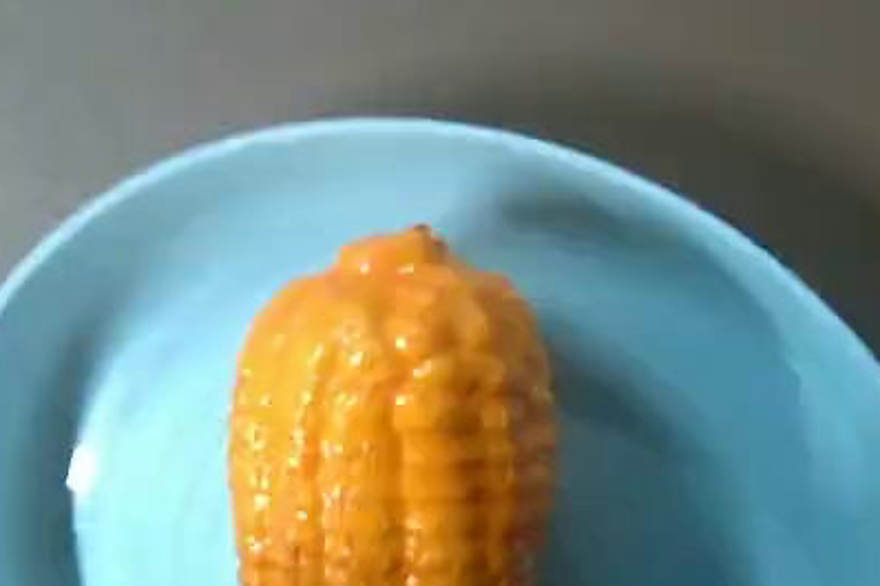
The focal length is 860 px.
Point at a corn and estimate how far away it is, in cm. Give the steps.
Pixel: (394, 410)
Edges: (239, 546), (536, 546)
Span in the image = 536 - 239 = 297 px
True span: about 3.6 cm
Depth = focal length * true span / span in the image = 860 * 3.6 / 297 = 10.4 cm
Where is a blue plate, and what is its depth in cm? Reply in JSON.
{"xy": [759, 549], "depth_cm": 14.4}
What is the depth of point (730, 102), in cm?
12.9
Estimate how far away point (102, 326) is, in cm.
15.4
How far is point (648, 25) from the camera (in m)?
0.129
